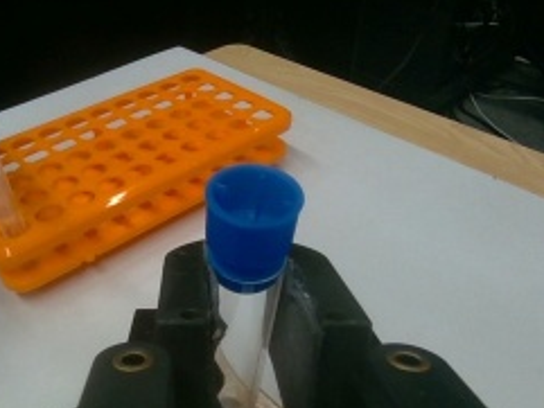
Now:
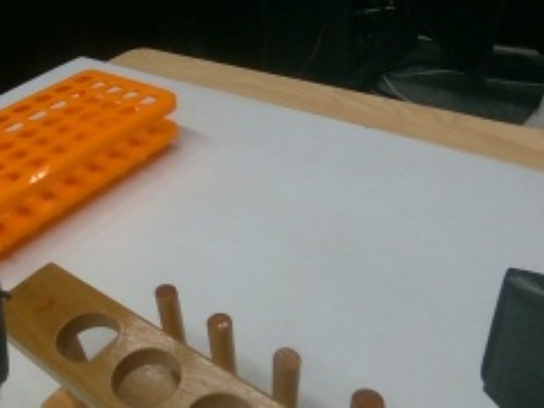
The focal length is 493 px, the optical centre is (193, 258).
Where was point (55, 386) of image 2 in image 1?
out of view
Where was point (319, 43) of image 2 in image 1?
[411, 54]
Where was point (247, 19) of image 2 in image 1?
[339, 17]
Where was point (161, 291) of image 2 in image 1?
hidden
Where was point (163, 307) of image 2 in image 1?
hidden
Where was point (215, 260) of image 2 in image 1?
hidden
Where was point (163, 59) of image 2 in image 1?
[264, 60]
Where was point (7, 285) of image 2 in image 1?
[95, 297]
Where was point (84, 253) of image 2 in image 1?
hidden
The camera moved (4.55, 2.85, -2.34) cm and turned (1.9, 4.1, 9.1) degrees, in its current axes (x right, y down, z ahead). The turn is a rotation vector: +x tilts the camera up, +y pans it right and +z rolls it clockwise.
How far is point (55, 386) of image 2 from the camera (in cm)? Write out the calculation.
Match in image 1: out of view, so can't triangulate
Depth by eye ≈ 26.4 cm
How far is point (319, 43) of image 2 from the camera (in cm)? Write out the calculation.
Match in image 1: (411, 54)
Lens distortion: small
With the camera's turn undone = (411, 54) rotated by (-1.9, -4.1, -9.1) degrees = (336, 50)
Parallax in x = 336 - 319 = 17 px
Pixels from centre = 336 - 193 = 143 px
Depth = (focal length · move right - pixels from centre · move ahead) / parallax = (493 · 4.55 - 143 · (-2.34)) / 17 = (2243.15 - (-334.62)) / 17 = 2577.77 / 17 = 151.6 cm
